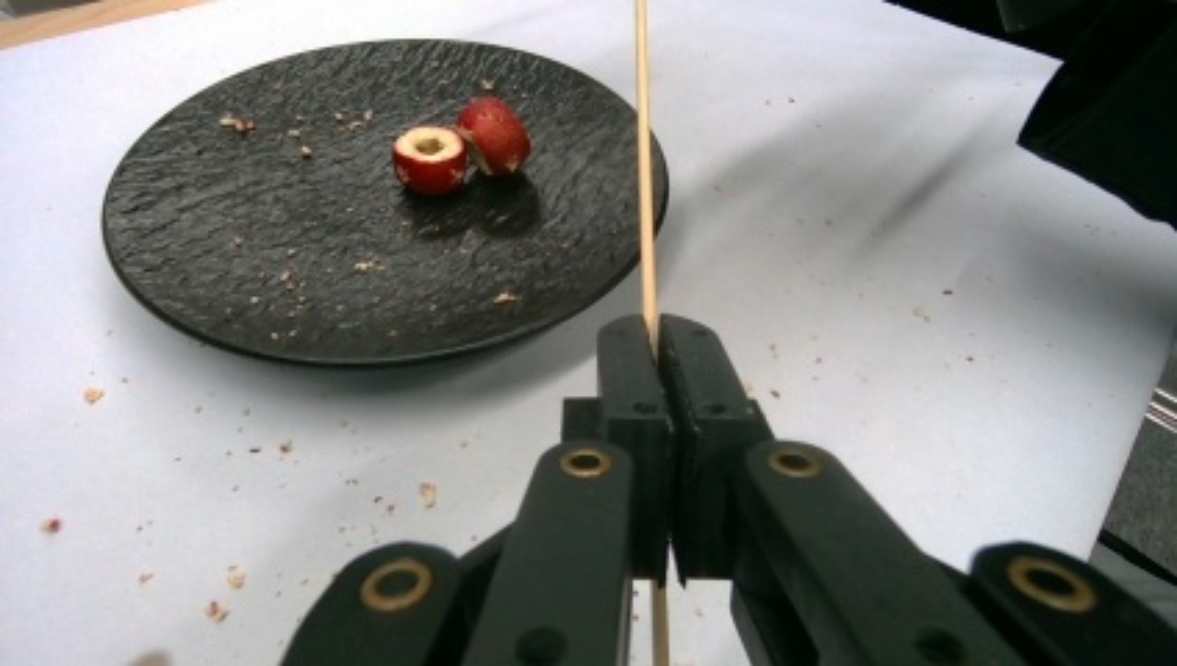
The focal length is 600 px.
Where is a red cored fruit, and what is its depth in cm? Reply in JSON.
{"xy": [431, 162], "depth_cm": 23.0}
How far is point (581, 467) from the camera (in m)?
0.073
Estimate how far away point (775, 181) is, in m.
0.285
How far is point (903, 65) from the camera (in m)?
0.375
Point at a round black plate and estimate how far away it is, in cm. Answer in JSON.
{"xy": [276, 245], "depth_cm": 21.7}
